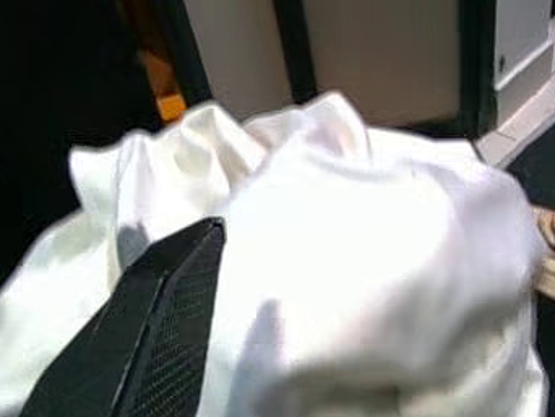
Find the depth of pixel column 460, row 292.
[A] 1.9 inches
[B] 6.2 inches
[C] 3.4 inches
B
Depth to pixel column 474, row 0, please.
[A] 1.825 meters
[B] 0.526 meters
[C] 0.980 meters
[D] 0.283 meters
C
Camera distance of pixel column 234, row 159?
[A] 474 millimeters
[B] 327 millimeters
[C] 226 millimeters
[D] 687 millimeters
C
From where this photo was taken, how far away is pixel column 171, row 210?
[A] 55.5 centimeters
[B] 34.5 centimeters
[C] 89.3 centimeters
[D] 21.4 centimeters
D
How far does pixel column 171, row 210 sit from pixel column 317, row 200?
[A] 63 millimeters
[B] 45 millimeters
A
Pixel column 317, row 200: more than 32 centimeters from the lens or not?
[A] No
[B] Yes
A
